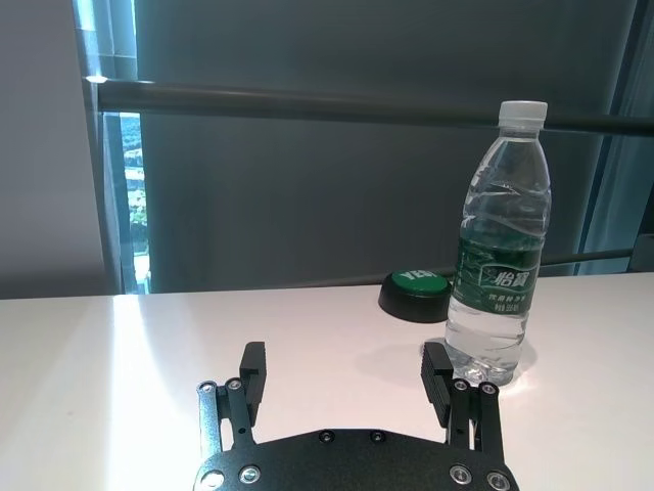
Between the surface at x=139, y=215 and the surface at x=251, y=388, the one closer to the camera is the surface at x=251, y=388.
Between the surface at x=337, y=376 and the surface at x=624, y=338, the one closer to the camera is the surface at x=337, y=376.
Between the surface at x=570, y=237 and the surface at x=324, y=153, the one closer to the camera is the surface at x=324, y=153.
The surface at x=540, y=330 lies at roughly 424 mm from the camera.
